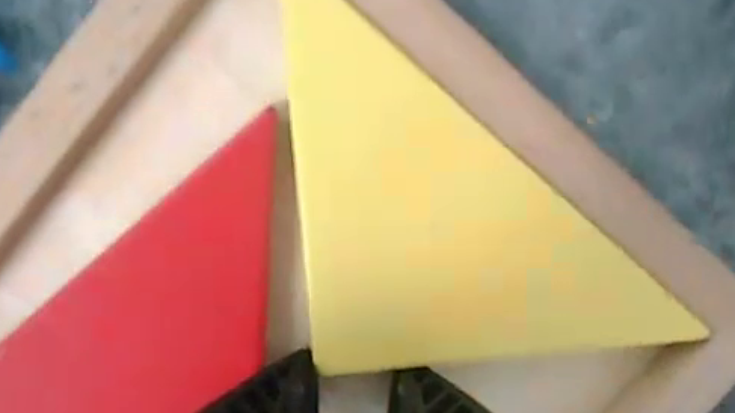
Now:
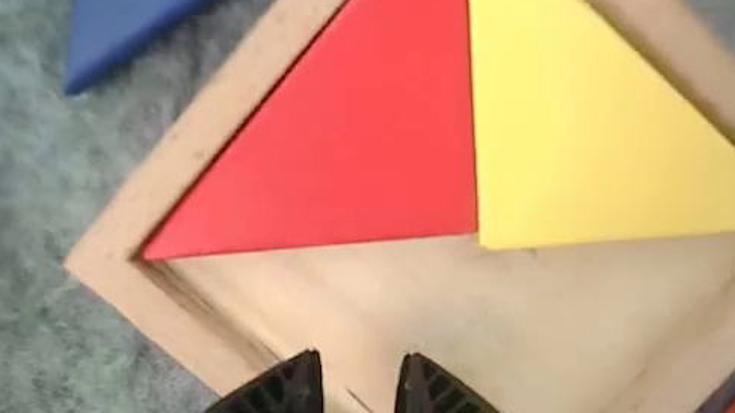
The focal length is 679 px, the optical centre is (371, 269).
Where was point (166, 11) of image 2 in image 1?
out of view
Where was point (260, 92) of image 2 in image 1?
out of view
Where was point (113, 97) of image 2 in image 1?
out of view
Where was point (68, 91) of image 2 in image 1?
out of view
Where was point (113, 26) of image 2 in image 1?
out of view
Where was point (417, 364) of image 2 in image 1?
on the gripper
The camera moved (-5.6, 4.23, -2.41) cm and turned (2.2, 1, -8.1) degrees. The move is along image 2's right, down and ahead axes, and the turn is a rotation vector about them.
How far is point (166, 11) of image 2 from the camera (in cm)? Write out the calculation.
Match in image 1: out of view, so can't triangulate
Estimated depth ≈ 13.0 cm
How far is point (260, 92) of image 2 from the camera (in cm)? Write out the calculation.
Match in image 1: out of view, so can't triangulate
Estimated depth ≈ 13.3 cm
